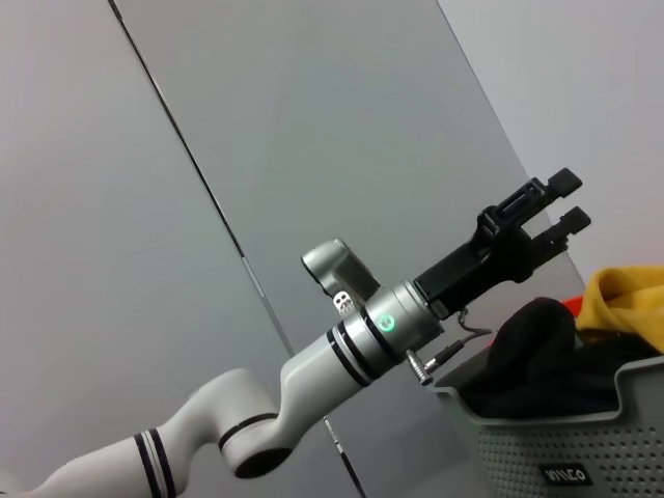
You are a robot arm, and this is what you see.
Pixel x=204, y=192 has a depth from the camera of 82 centimeters.
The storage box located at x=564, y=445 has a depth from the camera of 53 centimeters.
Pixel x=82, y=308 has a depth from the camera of 78 centimeters.
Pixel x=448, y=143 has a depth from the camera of 88 centimeters.
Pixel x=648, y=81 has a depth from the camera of 65 centimeters.
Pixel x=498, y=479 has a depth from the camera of 63 centimeters.
